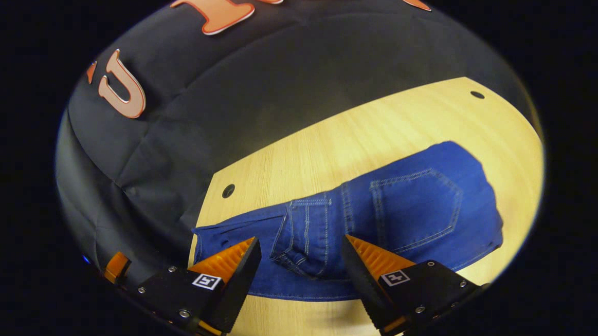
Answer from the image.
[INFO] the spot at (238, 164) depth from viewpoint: 0.543m
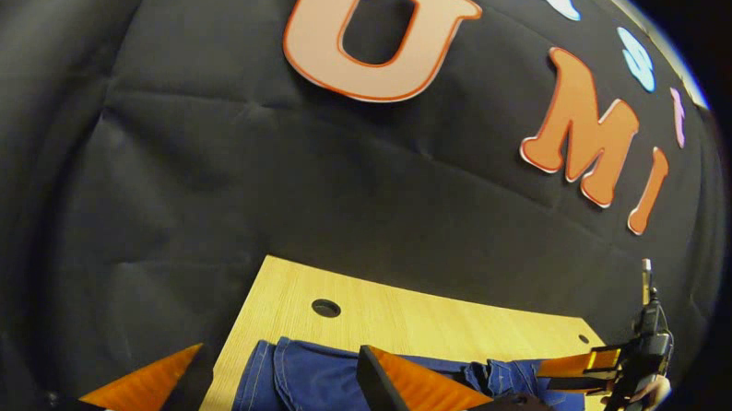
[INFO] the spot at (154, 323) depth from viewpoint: 0.148m
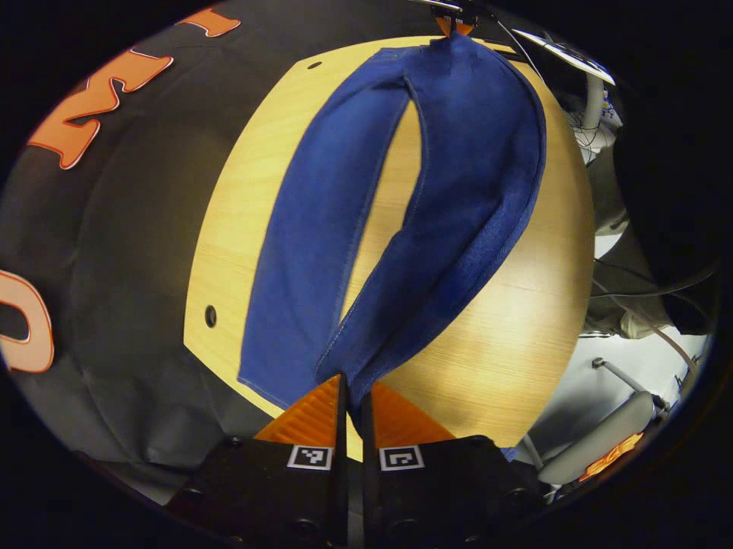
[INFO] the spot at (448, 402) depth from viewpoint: 0.264m
